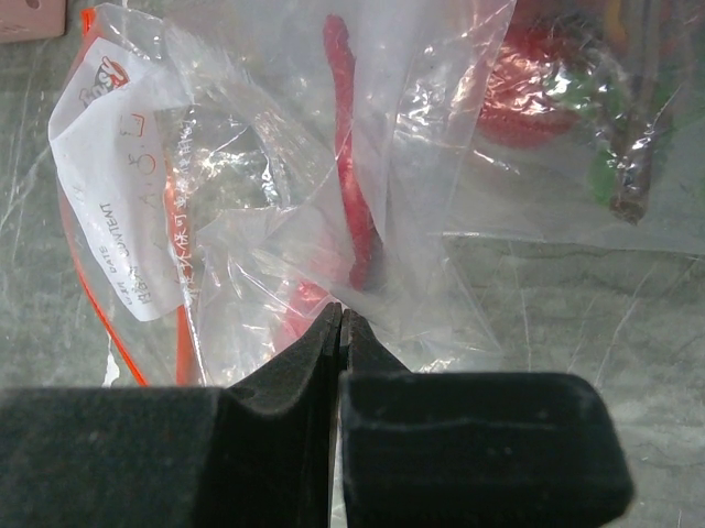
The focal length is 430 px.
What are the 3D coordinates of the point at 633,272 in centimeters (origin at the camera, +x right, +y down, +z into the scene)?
(9.7, 0.4, 15.2)

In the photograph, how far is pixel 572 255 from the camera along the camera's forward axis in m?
0.162

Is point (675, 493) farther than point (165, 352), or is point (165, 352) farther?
point (165, 352)

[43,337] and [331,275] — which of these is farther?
[43,337]

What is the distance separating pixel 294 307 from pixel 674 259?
163 millimetres

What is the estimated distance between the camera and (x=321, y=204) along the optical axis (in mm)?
218

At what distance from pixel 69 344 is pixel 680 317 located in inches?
15.01

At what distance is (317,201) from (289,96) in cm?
6.2

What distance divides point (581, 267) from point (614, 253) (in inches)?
0.47

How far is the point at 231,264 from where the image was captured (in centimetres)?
23.4

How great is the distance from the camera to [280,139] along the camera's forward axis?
231 mm

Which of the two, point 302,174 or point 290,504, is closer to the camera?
point 290,504

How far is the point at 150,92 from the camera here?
0.709 feet

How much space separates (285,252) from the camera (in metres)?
0.225

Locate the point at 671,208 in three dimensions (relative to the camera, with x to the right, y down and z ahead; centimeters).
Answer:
(10.0, -1.7, 13.9)

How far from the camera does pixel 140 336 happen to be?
287 mm

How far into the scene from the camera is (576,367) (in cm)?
16.2

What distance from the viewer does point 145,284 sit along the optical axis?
0.215 meters

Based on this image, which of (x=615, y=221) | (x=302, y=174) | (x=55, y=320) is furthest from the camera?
(x=55, y=320)

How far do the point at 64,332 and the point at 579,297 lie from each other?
14.09 inches

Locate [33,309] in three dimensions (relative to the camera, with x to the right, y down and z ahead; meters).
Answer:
(-0.270, 0.040, 0.353)

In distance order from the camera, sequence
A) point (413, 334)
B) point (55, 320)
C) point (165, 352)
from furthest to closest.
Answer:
point (55, 320), point (165, 352), point (413, 334)

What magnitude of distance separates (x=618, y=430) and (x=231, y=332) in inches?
7.35
